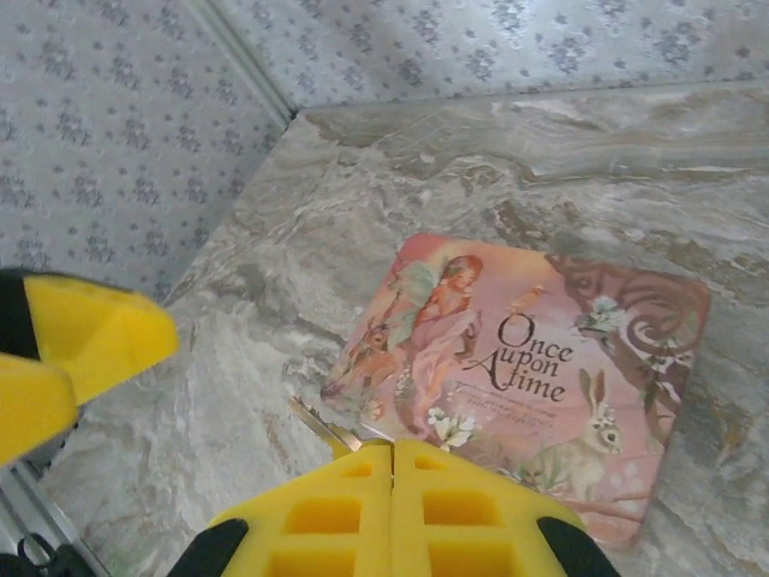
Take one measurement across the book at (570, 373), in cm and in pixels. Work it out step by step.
Real size ≈ 24.2 cm
Opposite edges: (382, 282), (673, 423)
Size in pixels = √((673 - 382)² + (423 - 282)²) = 323 px
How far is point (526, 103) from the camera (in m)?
0.598
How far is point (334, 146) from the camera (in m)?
0.744
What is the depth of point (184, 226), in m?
0.781
